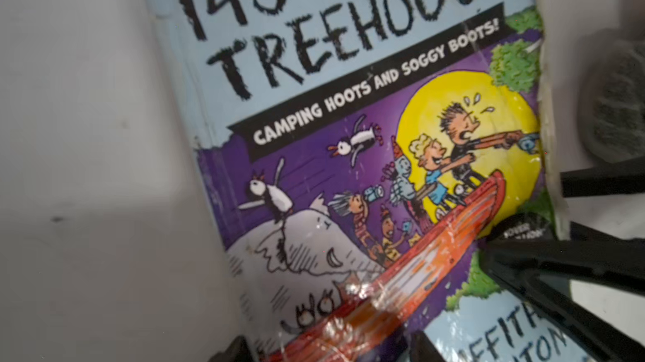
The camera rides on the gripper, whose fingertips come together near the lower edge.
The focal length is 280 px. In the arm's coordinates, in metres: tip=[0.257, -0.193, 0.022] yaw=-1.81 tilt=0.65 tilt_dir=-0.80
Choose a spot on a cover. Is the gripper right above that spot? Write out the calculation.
Cover: at (354, 59)
Where the gripper would land: (327, 345)
Gap right in the picture ≈ 0.006 m
Gap up in the picture ≈ 0.092 m
Picture right, in the arm's axes = (cos(yaw), sin(yaw)) = (cos(-1.81), sin(-1.81)) = (-0.237, -0.972)
Picture up, in the arm's axes = (-sin(yaw), cos(yaw)) = (0.972, -0.237)
Move = gap right × picture right + gap up × picture up = 0.006 × (-0.237, -0.972) + 0.092 × (0.972, -0.237) = (0.088, -0.028) m
Goal = tip + move = (0.257, -0.193) + (0.088, -0.028) = (0.345, -0.221) m
Length of the move = √(0.088² + (-0.028)²) = 0.092 m
Lined up (within 0.02 m)? 0.092 ≥ 0.02, so no
